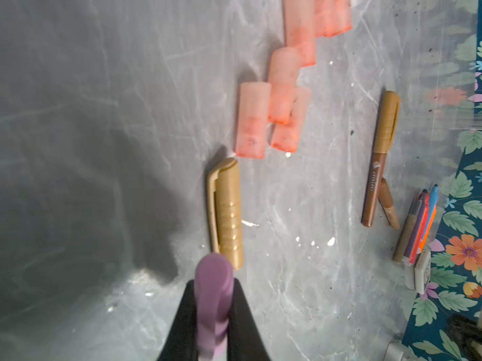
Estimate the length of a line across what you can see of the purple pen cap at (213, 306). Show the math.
Real size ≈ 1.1 cm
Edges: (196, 306), (230, 306)
Size in the image = 230 - 196 = 34 px
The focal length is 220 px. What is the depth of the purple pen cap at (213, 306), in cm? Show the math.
Depth = focal length * real size / size in the image = 220 * 1.1 / 34 = 7.1 cm
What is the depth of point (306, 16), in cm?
12.0
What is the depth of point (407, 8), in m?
0.226
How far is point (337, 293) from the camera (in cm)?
24.9
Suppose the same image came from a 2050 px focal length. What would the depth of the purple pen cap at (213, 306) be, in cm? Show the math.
Depth = focal length * real size / size in the image = 2050 * 1.1 / 34 = 66.3 cm
